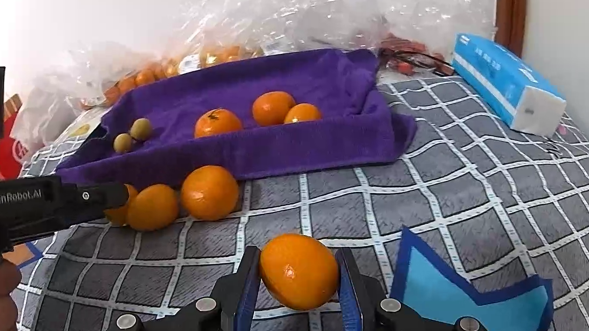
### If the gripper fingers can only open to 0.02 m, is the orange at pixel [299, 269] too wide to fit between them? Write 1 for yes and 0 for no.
1

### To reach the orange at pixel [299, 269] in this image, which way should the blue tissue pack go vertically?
Down.

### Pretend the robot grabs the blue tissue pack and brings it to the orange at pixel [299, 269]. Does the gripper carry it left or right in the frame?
Left.

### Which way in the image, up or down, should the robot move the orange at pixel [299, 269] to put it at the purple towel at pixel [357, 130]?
Up.

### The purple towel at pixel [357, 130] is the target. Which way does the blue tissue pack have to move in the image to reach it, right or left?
Left.

